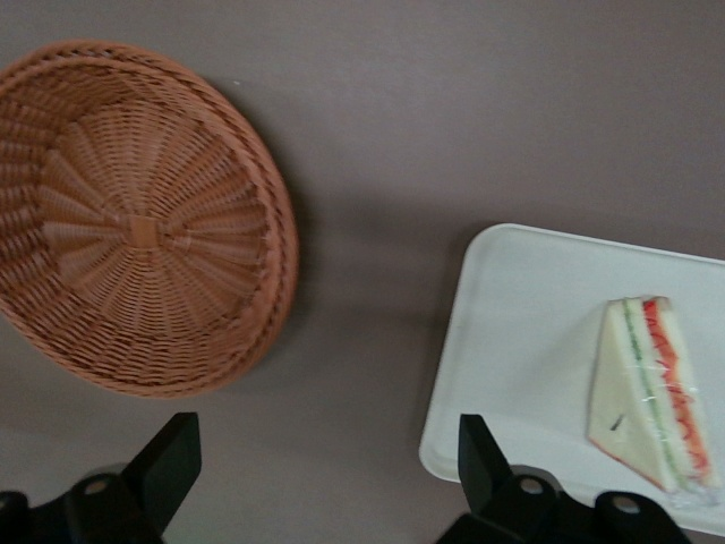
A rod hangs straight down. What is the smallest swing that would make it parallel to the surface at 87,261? Approx. 89 degrees.
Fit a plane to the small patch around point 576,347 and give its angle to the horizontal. Approx. 1 degree.
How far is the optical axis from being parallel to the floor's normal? Approx. 19 degrees.
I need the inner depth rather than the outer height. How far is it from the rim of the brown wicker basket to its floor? Approx. 4.6 cm.
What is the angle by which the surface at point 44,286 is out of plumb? Approx. 32 degrees.
